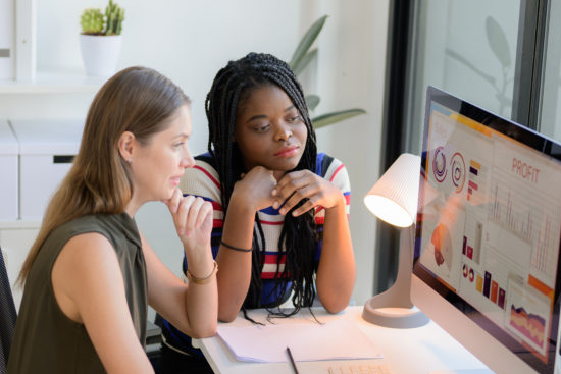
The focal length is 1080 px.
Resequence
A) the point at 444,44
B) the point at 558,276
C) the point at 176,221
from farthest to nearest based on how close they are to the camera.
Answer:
the point at 444,44 > the point at 176,221 > the point at 558,276

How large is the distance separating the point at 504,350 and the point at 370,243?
70.9 inches

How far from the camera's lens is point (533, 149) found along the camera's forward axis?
5.52ft

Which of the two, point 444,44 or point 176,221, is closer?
point 176,221

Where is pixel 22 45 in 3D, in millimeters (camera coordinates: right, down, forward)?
(-711, -391, 2959)

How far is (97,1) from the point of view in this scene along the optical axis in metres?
3.29

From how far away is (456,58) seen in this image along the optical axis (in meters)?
3.19

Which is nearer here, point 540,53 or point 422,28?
point 540,53

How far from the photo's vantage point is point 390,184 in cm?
218

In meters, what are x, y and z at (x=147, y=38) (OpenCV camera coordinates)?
(-0.41, -0.46, 3.35)

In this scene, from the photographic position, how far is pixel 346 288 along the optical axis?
234 centimetres

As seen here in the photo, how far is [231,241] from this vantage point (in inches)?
89.6

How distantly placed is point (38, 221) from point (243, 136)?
2.99 feet

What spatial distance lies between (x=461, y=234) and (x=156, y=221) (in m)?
1.68

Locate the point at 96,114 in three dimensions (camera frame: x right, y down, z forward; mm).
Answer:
(-324, -127, 1886)

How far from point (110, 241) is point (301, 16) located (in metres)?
1.84

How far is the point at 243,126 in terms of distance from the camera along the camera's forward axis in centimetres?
235

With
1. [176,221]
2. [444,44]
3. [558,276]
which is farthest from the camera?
[444,44]

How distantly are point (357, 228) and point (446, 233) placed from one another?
1.62 meters

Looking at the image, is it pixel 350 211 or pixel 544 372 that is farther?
pixel 350 211

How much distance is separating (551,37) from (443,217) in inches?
32.1

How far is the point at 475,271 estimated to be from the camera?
1.91 meters

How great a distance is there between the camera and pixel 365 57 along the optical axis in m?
3.54
